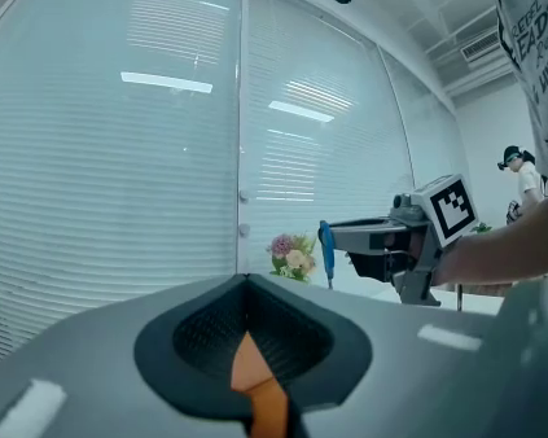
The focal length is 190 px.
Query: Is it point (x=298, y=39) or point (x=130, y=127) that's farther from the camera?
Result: Point (x=298, y=39)
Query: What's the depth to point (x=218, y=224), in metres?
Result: Approx. 0.548 m
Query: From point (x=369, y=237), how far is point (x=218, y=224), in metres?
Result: Approx. 0.422 m
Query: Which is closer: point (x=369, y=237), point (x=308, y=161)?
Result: Point (x=369, y=237)
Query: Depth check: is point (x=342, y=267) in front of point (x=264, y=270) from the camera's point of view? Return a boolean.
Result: False
